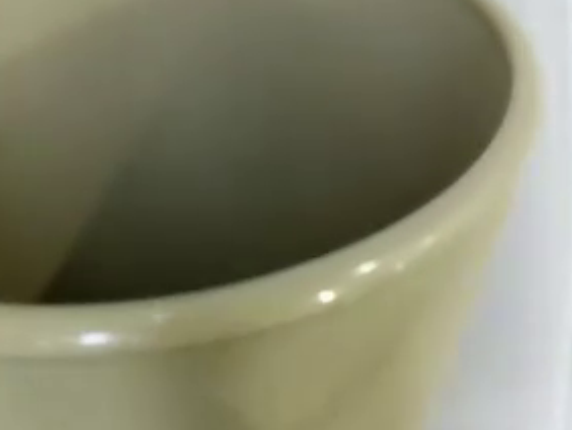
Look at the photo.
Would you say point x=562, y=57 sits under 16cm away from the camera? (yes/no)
no

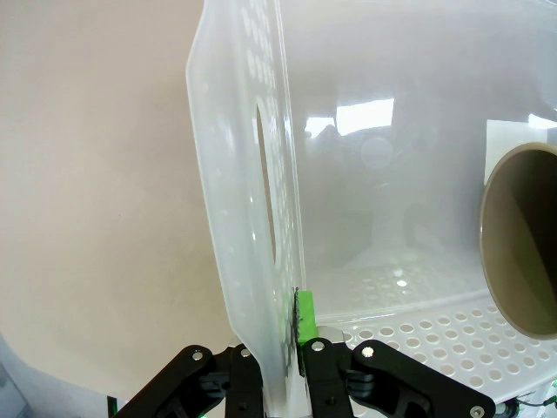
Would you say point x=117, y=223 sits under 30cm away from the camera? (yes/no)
yes

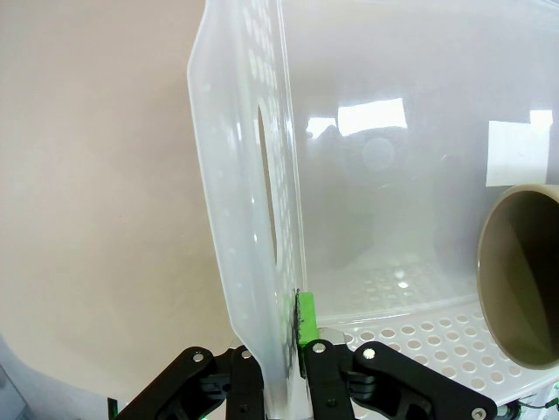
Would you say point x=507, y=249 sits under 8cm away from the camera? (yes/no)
no

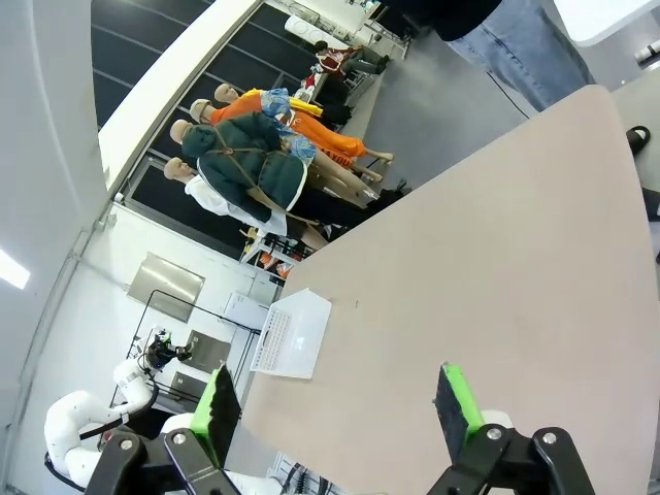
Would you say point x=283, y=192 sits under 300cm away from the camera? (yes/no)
yes

